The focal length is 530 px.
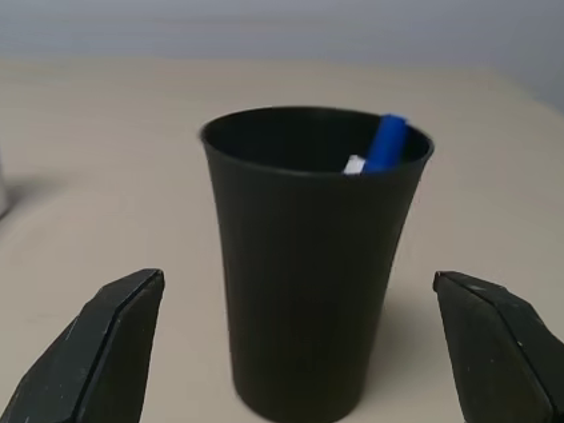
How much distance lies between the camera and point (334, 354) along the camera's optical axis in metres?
0.198

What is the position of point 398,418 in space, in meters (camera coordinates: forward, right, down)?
(0.221, 0.049, 0.088)

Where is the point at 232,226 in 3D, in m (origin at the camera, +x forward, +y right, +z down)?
(0.182, -0.017, 0.005)

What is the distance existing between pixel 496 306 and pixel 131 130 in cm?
54.5

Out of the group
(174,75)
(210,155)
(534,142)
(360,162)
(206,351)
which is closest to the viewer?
(210,155)

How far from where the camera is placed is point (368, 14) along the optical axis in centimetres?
135.8

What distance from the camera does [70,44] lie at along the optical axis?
1381 mm

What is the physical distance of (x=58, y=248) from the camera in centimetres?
33.8

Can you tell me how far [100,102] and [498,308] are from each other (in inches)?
26.90

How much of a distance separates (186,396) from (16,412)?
0.160 m

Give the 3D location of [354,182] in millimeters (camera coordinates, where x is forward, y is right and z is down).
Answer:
(160, 21, -9)

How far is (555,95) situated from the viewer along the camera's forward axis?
4.805 ft

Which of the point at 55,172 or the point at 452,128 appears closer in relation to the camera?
the point at 55,172

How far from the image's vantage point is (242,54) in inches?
54.96

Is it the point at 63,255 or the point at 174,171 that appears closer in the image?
the point at 63,255

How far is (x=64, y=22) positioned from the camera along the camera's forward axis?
135.4cm

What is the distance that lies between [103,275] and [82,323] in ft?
0.753

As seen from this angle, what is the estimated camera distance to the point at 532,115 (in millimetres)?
717

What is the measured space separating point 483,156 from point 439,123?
0.123 meters

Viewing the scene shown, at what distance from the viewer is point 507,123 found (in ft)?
2.211

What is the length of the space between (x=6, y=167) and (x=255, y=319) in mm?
376

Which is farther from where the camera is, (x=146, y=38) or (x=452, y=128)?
(x=146, y=38)

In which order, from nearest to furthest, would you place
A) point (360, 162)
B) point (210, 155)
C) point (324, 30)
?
point (210, 155), point (360, 162), point (324, 30)
